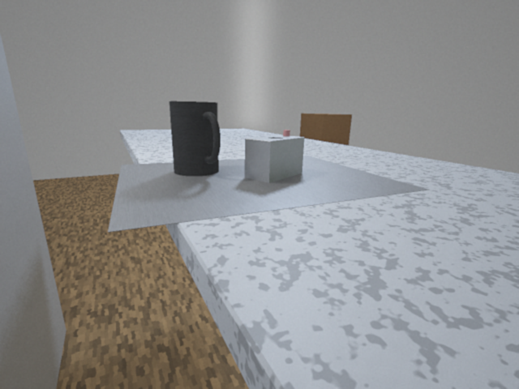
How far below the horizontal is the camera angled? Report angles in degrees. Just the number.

17

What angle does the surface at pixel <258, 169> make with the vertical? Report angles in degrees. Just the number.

0

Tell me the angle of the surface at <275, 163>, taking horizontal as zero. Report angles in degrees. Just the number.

90

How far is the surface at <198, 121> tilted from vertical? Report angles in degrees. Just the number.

1

